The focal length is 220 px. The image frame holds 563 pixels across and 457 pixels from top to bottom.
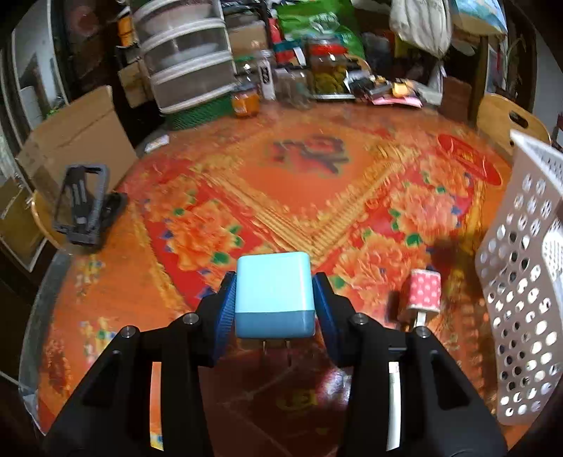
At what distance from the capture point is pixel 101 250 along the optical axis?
0.24m

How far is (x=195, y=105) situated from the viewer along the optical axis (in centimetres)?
47.3

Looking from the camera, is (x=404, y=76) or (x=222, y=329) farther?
(x=404, y=76)

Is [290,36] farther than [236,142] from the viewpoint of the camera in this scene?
Yes

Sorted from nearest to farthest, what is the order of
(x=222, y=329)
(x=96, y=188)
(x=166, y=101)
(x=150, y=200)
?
(x=222, y=329) → (x=96, y=188) → (x=150, y=200) → (x=166, y=101)

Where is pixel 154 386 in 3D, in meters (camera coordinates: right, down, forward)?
(-0.098, 0.135, 0.117)

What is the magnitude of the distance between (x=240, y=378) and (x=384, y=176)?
26.9 cm

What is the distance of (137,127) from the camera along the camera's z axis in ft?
3.01

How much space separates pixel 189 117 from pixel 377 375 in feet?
1.98

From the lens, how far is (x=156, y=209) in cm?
27.6

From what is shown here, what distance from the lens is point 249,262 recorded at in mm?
116

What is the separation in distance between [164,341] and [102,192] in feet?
0.92

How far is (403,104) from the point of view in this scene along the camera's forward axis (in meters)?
0.44

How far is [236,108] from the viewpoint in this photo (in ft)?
1.50

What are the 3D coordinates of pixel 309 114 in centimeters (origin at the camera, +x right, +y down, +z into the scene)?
(7.5, -23.2, 42.7)

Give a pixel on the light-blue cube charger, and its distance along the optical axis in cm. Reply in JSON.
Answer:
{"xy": [273, 295], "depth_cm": 10.1}

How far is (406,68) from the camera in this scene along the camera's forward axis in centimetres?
68.7

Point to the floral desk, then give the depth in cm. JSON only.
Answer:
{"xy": [299, 197], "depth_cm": 24.6}

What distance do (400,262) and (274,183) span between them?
17.4cm
